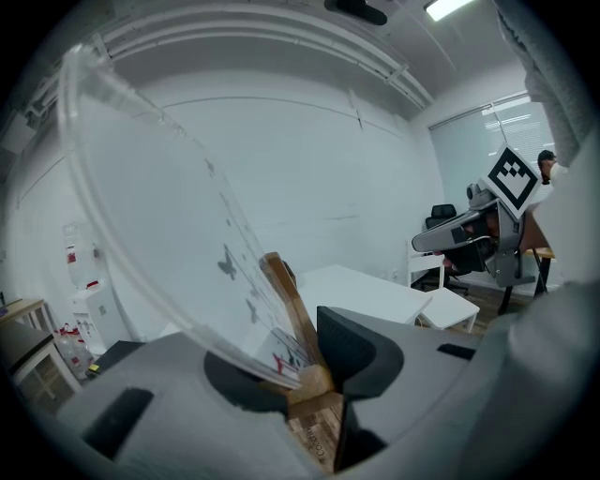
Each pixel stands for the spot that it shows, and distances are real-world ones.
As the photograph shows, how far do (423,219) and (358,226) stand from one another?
56.81 inches

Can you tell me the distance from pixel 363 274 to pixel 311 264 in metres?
0.46

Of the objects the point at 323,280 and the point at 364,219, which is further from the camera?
the point at 364,219

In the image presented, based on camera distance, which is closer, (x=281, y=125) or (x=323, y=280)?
(x=323, y=280)

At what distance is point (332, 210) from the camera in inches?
44.27

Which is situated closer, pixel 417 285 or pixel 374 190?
pixel 374 190

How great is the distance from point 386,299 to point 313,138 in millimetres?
1247

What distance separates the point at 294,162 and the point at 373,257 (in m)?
1.14

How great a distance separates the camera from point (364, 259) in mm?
1277

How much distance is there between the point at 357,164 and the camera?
122.4cm

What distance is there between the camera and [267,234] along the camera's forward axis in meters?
0.94

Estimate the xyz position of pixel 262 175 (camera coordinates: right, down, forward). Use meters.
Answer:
(-0.261, -0.436, 0.917)

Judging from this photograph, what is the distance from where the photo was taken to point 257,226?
0.91 m

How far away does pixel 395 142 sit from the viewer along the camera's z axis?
4.882 feet

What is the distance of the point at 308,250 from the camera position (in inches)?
41.57

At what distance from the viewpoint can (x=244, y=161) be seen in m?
0.86

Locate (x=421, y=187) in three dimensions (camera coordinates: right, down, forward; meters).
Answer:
(1.878, -0.805, 1.740)
